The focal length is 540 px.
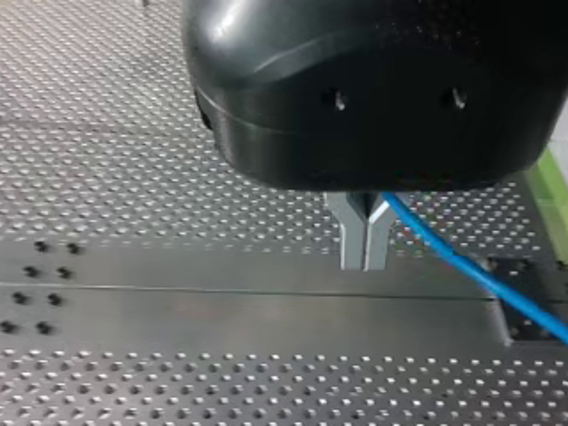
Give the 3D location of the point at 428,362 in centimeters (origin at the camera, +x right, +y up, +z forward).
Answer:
(13.0, -13.5, 47.4)

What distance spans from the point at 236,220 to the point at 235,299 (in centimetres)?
10.1

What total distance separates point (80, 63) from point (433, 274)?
0.556 meters

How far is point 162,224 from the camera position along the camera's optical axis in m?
0.570

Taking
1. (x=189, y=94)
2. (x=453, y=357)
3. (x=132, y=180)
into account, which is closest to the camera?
(x=453, y=357)

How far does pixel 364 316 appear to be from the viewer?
50.1 centimetres

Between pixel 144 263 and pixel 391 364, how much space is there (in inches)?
9.97

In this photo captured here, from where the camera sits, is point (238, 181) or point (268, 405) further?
point (238, 181)

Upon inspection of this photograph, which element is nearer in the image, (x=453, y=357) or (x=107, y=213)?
(x=453, y=357)

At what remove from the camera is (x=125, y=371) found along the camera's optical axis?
45.4 centimetres

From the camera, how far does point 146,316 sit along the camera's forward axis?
19.37 inches

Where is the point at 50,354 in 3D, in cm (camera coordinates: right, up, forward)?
(-19.4, -11.8, 46.3)

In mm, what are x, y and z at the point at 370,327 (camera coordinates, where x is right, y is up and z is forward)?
(80, -106, 493)

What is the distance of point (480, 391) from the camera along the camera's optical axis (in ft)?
1.482

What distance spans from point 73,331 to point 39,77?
407 mm

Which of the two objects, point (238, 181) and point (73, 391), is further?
point (238, 181)

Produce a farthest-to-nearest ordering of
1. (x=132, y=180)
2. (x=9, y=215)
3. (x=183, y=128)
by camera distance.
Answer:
(x=183, y=128)
(x=132, y=180)
(x=9, y=215)

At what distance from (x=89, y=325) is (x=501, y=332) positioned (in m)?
0.375

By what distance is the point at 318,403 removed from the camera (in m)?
0.442

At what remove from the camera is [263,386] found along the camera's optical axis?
449 mm

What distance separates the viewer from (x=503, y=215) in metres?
0.603

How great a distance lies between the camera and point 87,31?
830 millimetres

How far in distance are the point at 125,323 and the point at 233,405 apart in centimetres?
12.5
